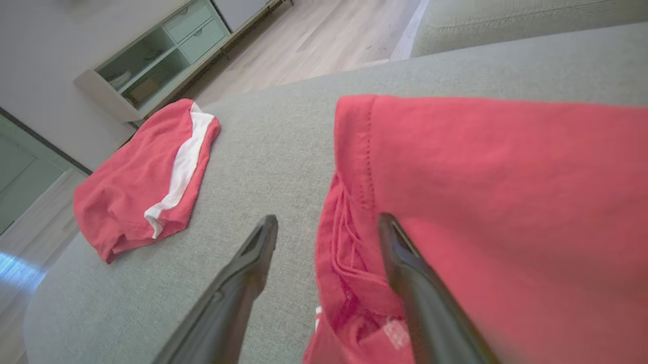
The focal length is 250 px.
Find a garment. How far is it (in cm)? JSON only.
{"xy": [135, 196], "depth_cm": 25.9}
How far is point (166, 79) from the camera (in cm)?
181.1
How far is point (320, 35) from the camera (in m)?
1.588
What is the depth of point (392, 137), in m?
0.101
